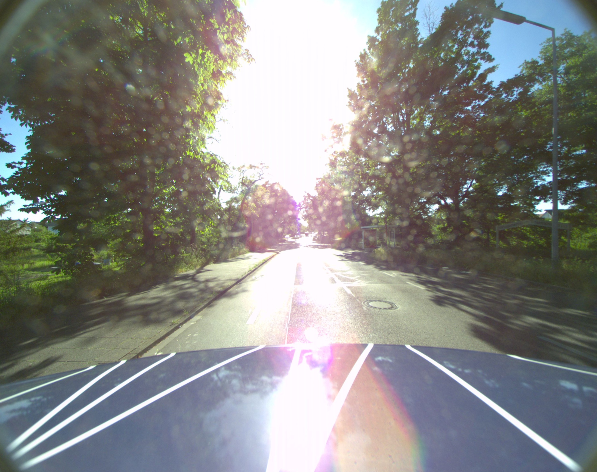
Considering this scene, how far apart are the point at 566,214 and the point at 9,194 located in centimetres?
2780

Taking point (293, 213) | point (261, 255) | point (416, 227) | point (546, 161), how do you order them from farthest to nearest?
point (293, 213), point (416, 227), point (261, 255), point (546, 161)

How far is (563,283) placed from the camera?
585 centimetres

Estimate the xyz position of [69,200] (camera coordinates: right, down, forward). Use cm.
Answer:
(-811, -126, 752)

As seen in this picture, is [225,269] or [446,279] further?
[225,269]

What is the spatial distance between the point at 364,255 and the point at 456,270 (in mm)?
7885

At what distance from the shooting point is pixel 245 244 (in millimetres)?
22303

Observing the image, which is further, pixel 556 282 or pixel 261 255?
pixel 261 255

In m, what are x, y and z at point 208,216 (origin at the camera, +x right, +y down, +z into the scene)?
(-5.01, -1.06, 11.69)

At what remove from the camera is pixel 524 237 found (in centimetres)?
1796

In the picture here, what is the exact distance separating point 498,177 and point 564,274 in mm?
4450

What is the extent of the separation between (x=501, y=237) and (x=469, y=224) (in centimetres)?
379

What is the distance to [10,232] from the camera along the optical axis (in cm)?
1017

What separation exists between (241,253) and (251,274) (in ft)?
28.9

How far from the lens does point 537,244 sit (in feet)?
62.8

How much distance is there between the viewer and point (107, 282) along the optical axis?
6235 mm

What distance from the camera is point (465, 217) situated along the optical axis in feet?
70.9

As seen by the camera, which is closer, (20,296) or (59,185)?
(20,296)

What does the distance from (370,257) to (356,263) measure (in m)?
2.67

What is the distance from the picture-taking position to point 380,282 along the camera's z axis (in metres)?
7.58

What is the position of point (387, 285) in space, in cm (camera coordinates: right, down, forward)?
(302, 167, 713)

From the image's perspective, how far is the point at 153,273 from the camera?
767 cm

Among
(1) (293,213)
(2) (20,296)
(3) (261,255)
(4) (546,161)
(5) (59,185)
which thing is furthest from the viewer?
(1) (293,213)
